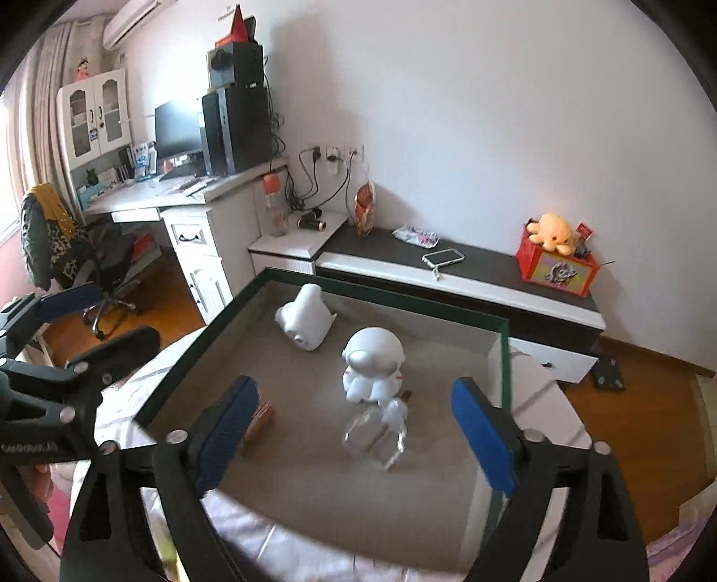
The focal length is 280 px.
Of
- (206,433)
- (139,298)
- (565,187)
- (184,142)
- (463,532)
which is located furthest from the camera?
(139,298)

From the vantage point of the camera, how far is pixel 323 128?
0.99m

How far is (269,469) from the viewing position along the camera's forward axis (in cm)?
18.9

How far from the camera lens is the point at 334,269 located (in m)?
0.98

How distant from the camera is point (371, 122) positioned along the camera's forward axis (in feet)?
3.01

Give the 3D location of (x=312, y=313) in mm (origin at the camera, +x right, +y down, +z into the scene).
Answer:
(-39, 6, 270)

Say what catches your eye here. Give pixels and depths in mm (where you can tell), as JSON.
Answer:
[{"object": "rose-gold case", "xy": [260, 418]}, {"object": "office chair", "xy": [66, 250]}, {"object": "low black-topped cabinet", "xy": [462, 277], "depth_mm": 917}, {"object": "clear glass bottle", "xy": [376, 431]}, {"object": "plush toy", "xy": [552, 230], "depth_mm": 768}, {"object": "shallow grey box", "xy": [502, 358], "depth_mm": 221}]

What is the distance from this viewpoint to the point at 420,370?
26.7cm

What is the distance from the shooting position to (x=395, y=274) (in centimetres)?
92.8

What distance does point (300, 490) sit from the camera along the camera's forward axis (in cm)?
17.7

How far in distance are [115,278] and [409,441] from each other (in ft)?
5.73

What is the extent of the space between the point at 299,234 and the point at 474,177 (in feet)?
2.44

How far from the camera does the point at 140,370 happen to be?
0.846 feet

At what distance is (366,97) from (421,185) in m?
0.43

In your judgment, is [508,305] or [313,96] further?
[313,96]

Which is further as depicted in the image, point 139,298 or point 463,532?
point 139,298

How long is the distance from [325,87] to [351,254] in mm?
726

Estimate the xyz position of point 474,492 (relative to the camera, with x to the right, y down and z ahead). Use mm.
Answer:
(97, 148, 168)
